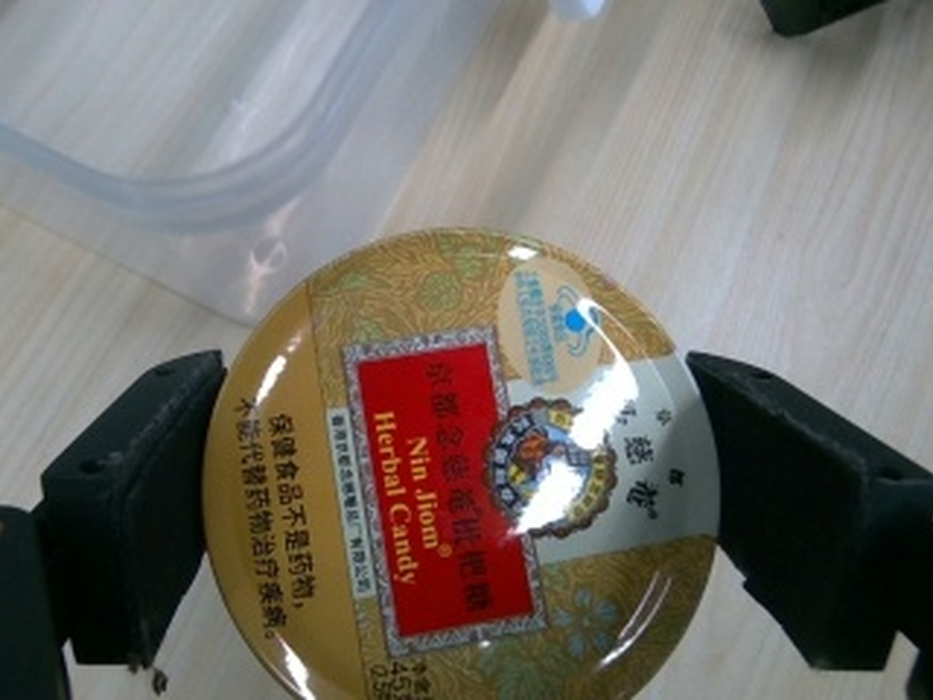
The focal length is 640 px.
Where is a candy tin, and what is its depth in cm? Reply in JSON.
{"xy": [462, 473], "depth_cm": 7.9}
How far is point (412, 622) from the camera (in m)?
0.076
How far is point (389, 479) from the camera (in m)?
0.078
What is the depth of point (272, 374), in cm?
8.0
